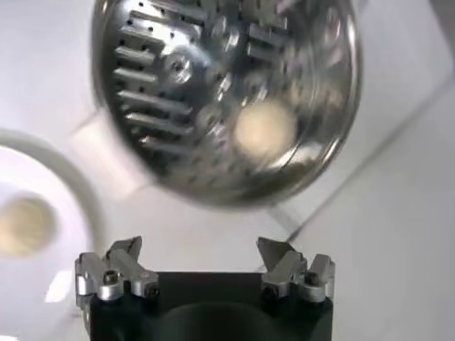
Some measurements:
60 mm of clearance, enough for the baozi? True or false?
False.

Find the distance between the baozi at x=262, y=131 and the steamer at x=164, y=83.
124 mm.

